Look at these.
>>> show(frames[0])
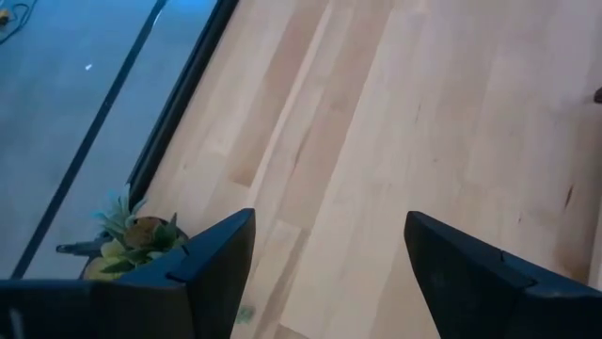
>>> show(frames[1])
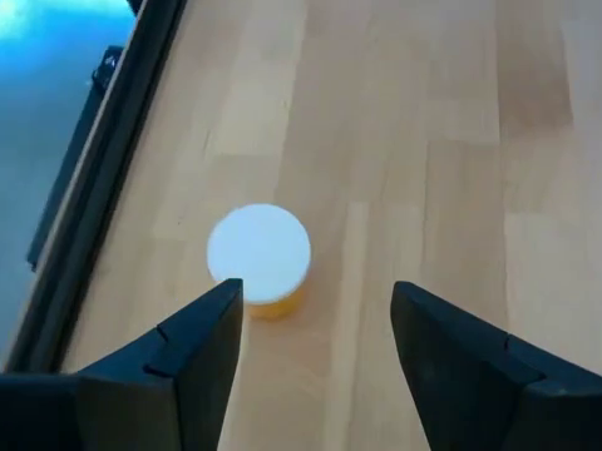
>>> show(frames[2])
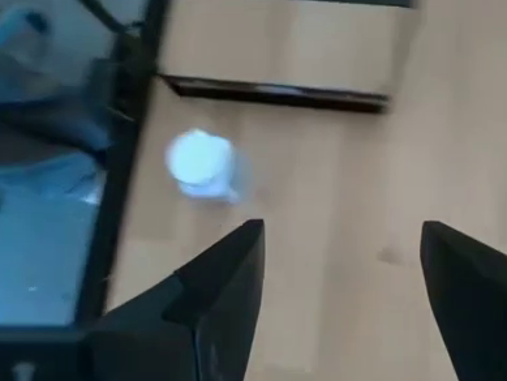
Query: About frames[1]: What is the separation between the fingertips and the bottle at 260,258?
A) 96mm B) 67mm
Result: B
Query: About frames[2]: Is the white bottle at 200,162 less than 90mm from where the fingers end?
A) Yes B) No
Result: B
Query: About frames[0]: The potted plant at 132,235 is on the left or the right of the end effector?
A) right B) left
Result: B
